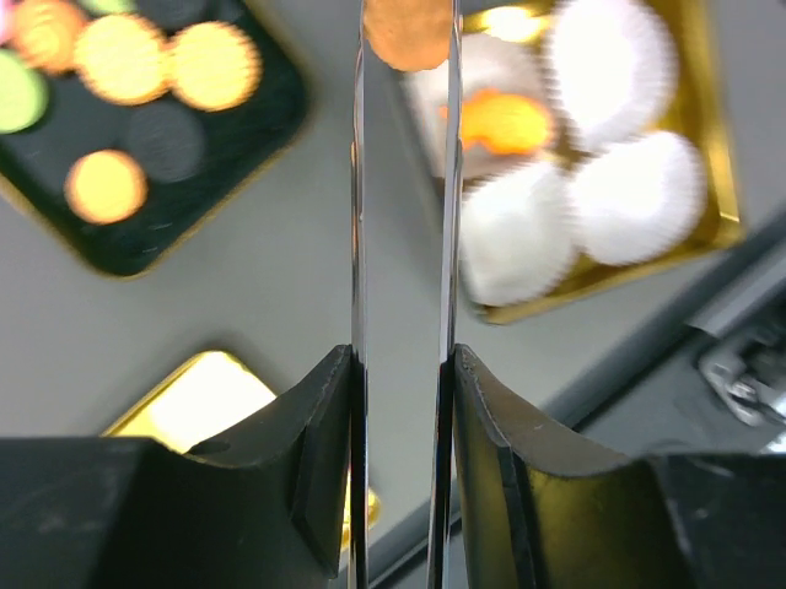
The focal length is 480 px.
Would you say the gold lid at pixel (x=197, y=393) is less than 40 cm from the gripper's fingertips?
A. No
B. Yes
B
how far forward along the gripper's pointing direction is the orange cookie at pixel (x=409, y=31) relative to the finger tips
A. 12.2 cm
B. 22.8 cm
A
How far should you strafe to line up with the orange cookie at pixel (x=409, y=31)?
right: 0.2 cm
